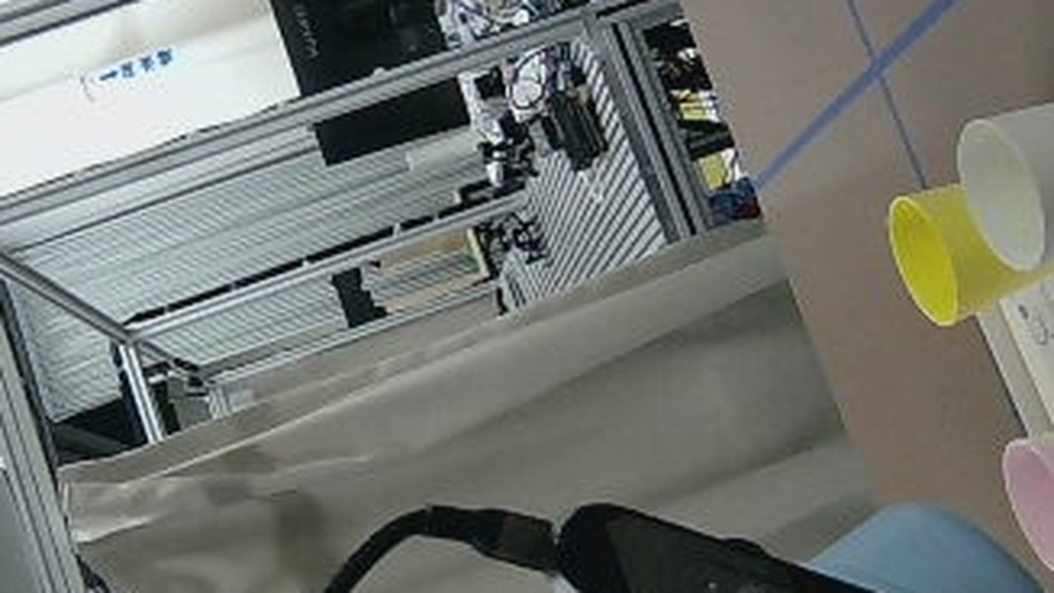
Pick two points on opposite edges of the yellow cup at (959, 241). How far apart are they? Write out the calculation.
Real size: about 6.5 cm
Edges: (934, 190), (989, 300)
Size in the image = sqrt((989 - 934)^2 + (300 - 190)^2) = 123 px
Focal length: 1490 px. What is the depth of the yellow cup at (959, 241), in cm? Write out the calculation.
Depth = focal length * real size / size in the image = 1490 * 6.5 / 123 = 78.7 cm
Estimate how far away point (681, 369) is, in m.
1.998
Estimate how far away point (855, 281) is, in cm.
122.0
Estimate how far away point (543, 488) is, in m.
1.980
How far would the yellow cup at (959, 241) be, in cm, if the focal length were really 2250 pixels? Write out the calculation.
Depth = focal length * real size / size in the image = 2250 * 6.5 / 123 = 118.9 cm
